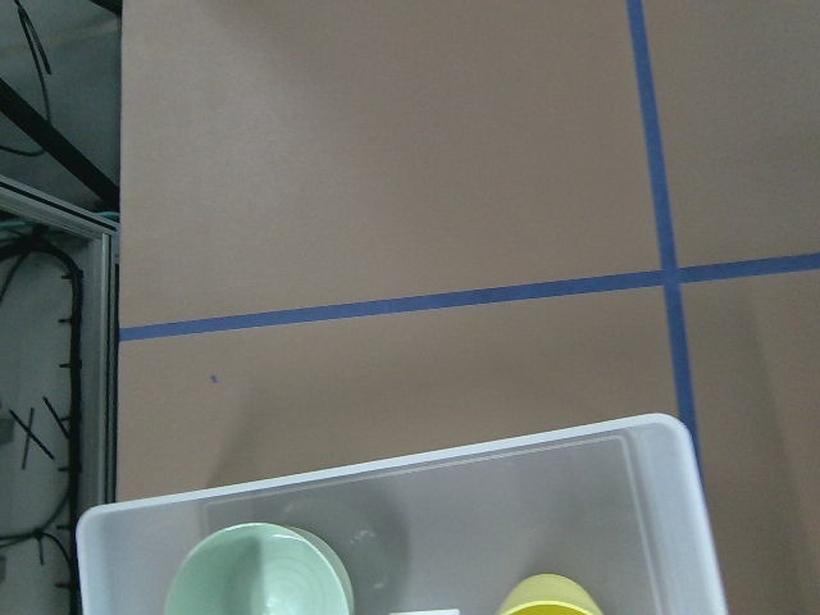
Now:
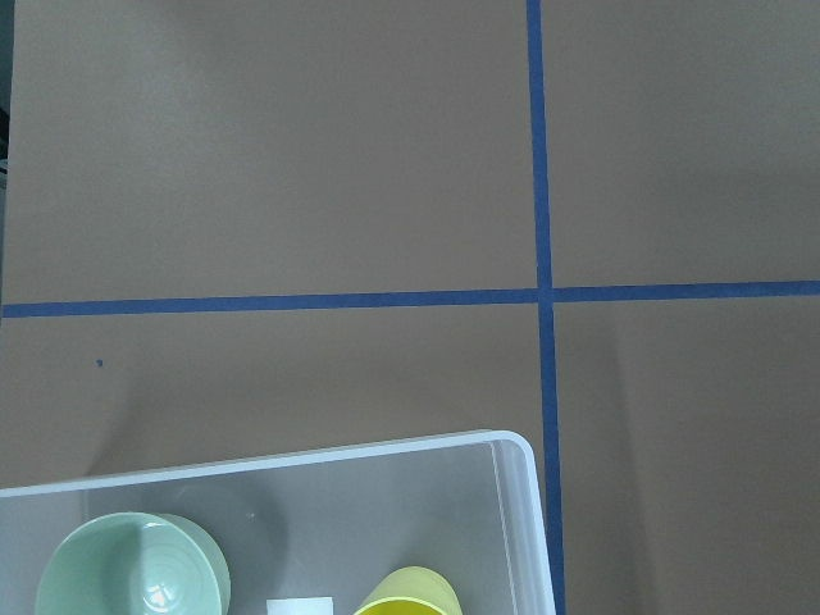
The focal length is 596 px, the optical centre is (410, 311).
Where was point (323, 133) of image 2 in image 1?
[420, 134]
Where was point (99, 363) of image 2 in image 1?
[213, 379]
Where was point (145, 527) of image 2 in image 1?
[267, 539]
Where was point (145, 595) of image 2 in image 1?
[266, 611]
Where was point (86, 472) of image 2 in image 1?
[206, 486]
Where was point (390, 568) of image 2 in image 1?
[518, 576]
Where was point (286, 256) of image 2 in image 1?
[390, 259]
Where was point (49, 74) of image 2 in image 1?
[156, 107]
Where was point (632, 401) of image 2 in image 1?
[780, 385]
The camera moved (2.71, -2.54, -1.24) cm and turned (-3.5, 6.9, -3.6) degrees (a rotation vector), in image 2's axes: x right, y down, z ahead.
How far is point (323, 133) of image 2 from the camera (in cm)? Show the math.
Same point in image 1: (420, 134)
Lens distortion: small
Without the rotation = (420, 134) rotated by (3.5, -6.9, 3.6) degrees = (360, 91)
Disparity in y = 91 - 133 = -42 px
Pixels from centre = 91 - 311 = -220 px
Depth = (focal length * move down - pixels from centre * move ahead) / disparity = (596 * (-2.54) - (-220) * (-1.24)) / (-42) = (-1513.84 - 272.8) / (-42) = -1786.64 / (-42) = 42.5 cm
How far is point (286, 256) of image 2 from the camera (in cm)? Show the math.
Same point in image 1: (390, 259)
Lens distortion: small
Without the rotation = (390, 259) rotated by (3.5, -6.9, 3.6) degrees = (322, 218)
Disparity in y = 218 - 256 = -38 px
Pixels from centre = 218 - 311 = -93 px
Depth = (focal length * move down - pixels from centre * move ahead) / disparity = (596 * (-2.54) - (-93) * (-1.24)) / (-38) = (-1513.84 - 115.32) / (-38) = -1629.16 / (-38) = 42.9 cm
